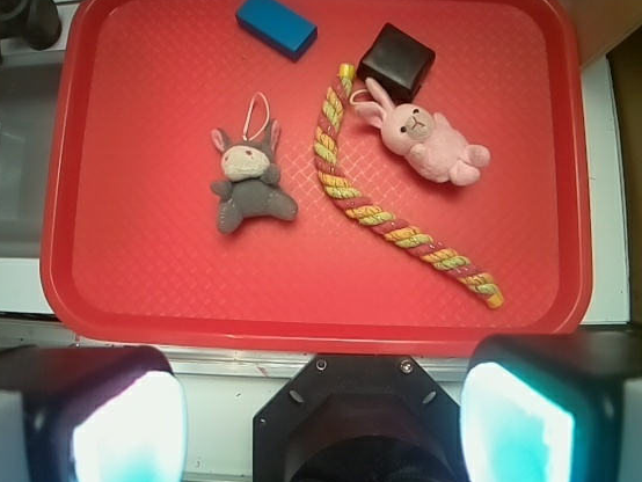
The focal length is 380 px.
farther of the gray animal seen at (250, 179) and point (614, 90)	point (614, 90)
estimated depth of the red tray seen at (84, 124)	292 mm
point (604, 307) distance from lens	288 mm
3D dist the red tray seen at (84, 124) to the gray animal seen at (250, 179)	156 mm
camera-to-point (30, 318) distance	285 mm
